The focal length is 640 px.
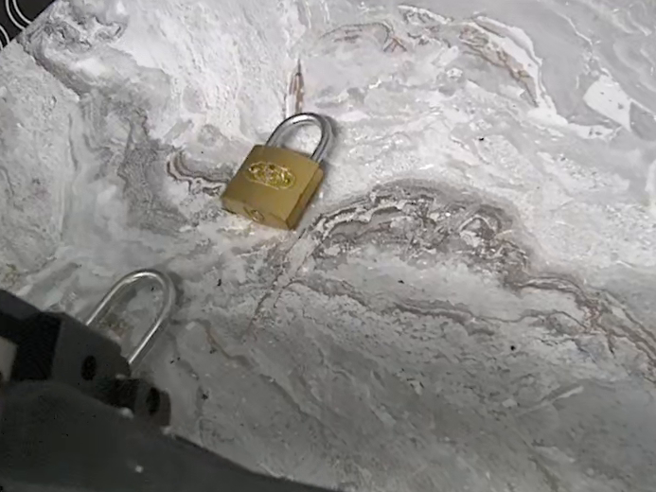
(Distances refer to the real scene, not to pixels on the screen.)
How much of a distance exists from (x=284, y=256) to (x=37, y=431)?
225mm

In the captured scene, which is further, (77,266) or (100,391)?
(77,266)

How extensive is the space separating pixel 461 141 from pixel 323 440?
171 mm

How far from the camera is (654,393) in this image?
262mm

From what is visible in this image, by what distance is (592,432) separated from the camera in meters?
0.260

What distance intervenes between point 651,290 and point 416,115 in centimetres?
15.8

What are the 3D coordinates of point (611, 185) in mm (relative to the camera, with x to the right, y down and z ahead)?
(140, -28, 316)

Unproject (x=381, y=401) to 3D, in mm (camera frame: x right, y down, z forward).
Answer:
(23, 67, 292)

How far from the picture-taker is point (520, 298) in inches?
11.78

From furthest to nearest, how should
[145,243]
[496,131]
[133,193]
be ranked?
[133,193]
[145,243]
[496,131]

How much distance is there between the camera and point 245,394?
31.2 cm

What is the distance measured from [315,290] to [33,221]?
0.695 ft

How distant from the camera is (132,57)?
1.595 ft

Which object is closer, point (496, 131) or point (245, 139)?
point (496, 131)

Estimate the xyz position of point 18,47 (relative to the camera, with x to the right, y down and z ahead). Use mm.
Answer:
(-265, -159, 539)

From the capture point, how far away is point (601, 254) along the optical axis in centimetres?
29.9

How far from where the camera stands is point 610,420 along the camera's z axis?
0.261 m

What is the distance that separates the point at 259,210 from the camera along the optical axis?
0.355 m

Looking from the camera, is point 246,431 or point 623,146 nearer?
point 246,431

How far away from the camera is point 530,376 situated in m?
0.279

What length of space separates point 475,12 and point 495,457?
10.40 inches

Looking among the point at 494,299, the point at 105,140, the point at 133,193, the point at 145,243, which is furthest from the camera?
the point at 105,140

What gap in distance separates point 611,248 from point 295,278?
0.157 metres
